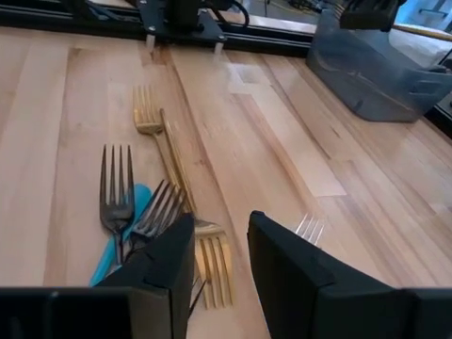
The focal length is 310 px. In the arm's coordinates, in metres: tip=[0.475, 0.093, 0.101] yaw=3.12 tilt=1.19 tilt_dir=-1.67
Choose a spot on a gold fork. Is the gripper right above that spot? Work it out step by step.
Gold fork: at (153, 122)
Spot straight below the gripper: (179, 333)
Gap right in the image ≈ -0.038 m
Gap up in the image ≈ 0.194 m
Image right, in the arm's axes = (cos(yaw), sin(yaw)) = (cos(3.12), sin(3.12)) = (-1.000, 0.022)
Image up, in the arm's axes = (-sin(yaw), cos(yaw)) = (-0.022, -1.000)
Move = gap right · image right + gap up · image up = -0.038 · (-1.000, 0.022) + 0.194 · (-0.022, -1.000) = (0.034, -0.195) m
New position = tip + move = (0.475, 0.093) + (0.034, -0.195) = (0.509, -0.102) m
Distance to move = √(0.034² + (-0.195)²) = 0.198 m
Lined up (within 0.02 m)? 0.198 ≥ 0.02, so no
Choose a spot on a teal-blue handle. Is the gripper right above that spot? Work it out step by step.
Teal-blue handle: at (104, 263)
Spot straight below the gripper: (179, 333)
Gap right in the image ≈ -0.053 m
Gap up in the image ≈ 0.037 m
Image right, in the arm's axes = (cos(yaw), sin(yaw)) = (cos(3.12), sin(3.12)) = (-1.000, 0.022)
Image up, in the arm's axes = (-sin(yaw), cos(yaw)) = (-0.022, -1.000)
Move = gap right · image right + gap up · image up = -0.053 · (-1.000, 0.022) + 0.037 · (-0.022, -1.000) = (0.052, -0.038) m
New position = tip + move = (0.475, 0.093) + (0.052, -0.038) = (0.527, 0.055) m
Distance to move = √(0.052² + (-0.038)²) = 0.064 m
Lined up (within 0.02 m)? 0.064 ≥ 0.02, so no
